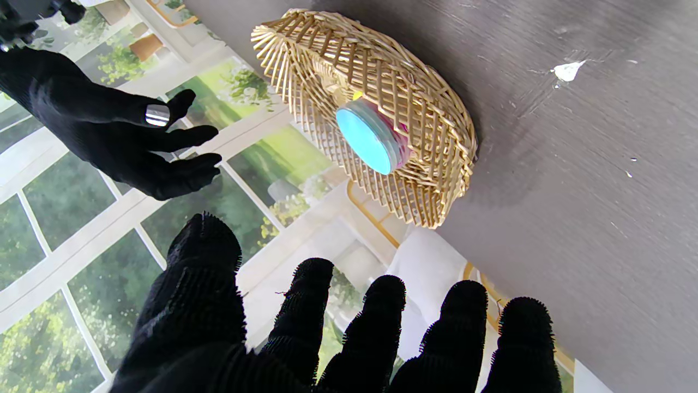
Does the point at (263, 240) or the cyan lid at (364, 138) sit farther from the camera? Tell me briefly. -> The point at (263, 240) is further.
I want to know how far the point at (661, 372) is from the camera. Give it in m. A rough figure will do. Tell me briefly. -> Maybe 0.31 metres.
The point at (104, 136) — depth in m? A rough figure will do. Tell me briefly. -> 0.25 metres.
